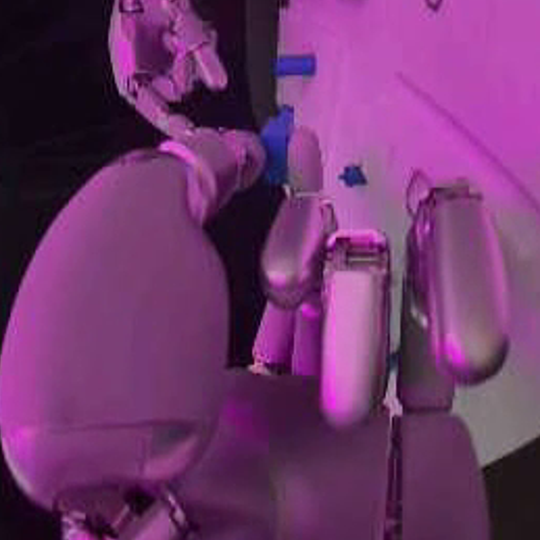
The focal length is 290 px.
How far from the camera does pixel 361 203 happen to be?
0.211m

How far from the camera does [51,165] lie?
30.21 inches

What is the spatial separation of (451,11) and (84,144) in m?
1.034

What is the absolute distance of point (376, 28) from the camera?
15.0cm

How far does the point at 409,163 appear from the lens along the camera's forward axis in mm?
149

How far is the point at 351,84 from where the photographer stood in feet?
0.638

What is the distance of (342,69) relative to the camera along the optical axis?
0.200m

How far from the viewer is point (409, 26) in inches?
4.68

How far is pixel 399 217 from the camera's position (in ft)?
0.547

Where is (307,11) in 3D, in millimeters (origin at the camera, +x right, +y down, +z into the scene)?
(44, -209, 236)

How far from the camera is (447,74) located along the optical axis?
105 mm

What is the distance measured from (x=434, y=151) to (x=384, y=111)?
49mm

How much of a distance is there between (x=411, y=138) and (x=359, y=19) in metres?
0.087

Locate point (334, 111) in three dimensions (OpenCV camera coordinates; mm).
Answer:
(59, -109, 226)

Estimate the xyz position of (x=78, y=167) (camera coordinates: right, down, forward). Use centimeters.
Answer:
(-65.4, -25.9, 78.4)
